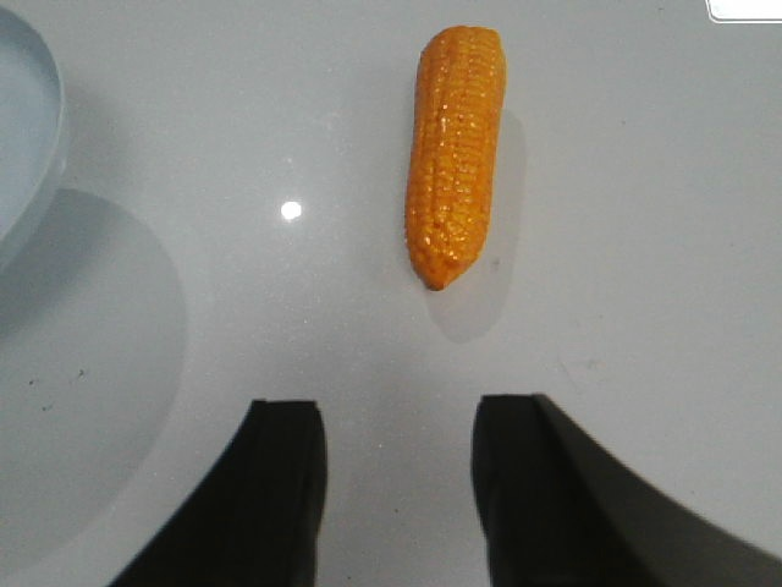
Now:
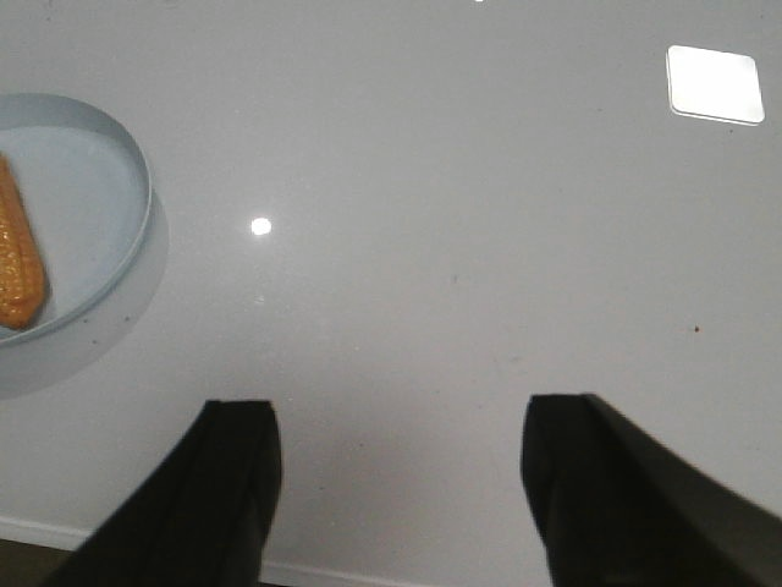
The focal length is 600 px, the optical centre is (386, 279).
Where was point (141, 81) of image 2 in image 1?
[75, 68]
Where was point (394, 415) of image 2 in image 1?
[437, 460]
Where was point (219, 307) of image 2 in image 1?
[195, 342]
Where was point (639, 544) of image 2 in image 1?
on the gripper
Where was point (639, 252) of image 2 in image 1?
[743, 189]
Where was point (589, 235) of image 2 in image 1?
[670, 176]
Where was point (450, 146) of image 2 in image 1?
hidden
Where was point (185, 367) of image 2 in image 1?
[159, 428]
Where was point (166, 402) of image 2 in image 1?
[140, 479]
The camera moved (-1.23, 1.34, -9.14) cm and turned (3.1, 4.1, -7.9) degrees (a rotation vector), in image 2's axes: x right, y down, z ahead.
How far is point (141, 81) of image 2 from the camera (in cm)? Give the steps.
In image 1: (75, 68)
Lens distortion: small
Without the rotation = (75, 68) rotated by (-3.1, -4.1, 7.9) degrees = (56, 52)
Parallax in x = 56 - 141 = -85 px
Pixels from centre = 56 - 386 = -330 px
Depth = (focal length × move right - pixels from centre × move ahead) / parallax = (600 × (-1.23) - (-330) × (-9.14)) / (-85) = (-738 - 3016.2) / (-85) = -3754.2 / (-85) = 44.2 cm
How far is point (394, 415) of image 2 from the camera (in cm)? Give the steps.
In image 1: (437, 460)
Lens distortion: small
Without the rotation = (437, 460) rotated by (-3.1, -4.1, 7.9) degrees = (367, 498)
Parallax in y = 498 - 415 = 83 px
Pixels from centre = 498 - 279 = 219 px
Depth = (focal length × move down - pixels from centre × move ahead) / parallax = (600 × 1.34 - 219 × (-9.14)) / 83 = (804 - (-2001.66)) / 83 = 2805.66 / 83 = 33.8 cm
